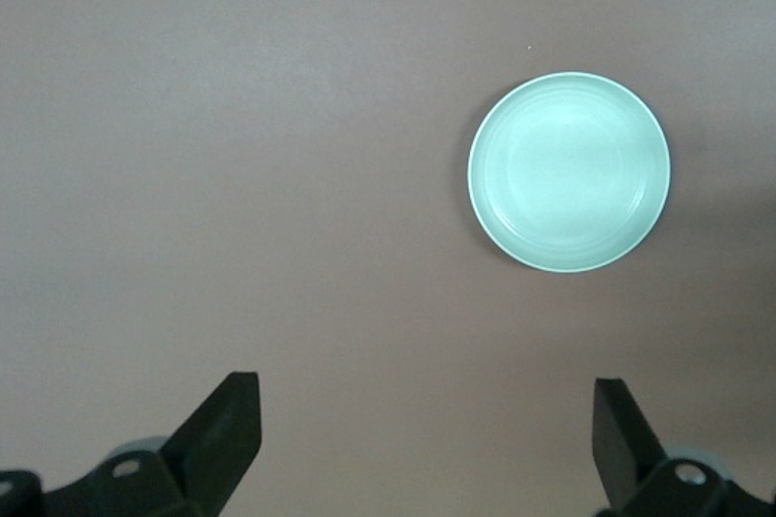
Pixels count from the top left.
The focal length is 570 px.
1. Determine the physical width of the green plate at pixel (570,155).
Probably around 18.4 centimetres.
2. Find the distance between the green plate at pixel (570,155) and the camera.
Its depth is about 53.6 centimetres.
